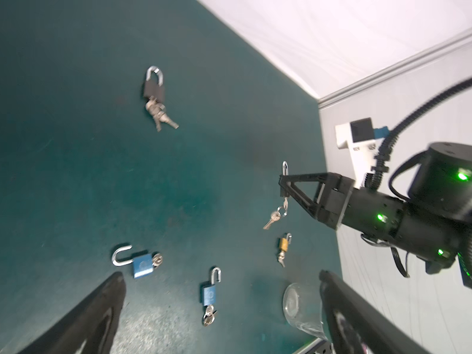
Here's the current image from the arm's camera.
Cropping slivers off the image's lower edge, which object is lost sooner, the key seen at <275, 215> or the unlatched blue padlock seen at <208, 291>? the unlatched blue padlock
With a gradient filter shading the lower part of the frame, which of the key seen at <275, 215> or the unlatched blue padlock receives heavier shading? the unlatched blue padlock
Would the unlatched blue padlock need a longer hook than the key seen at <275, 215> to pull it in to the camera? no
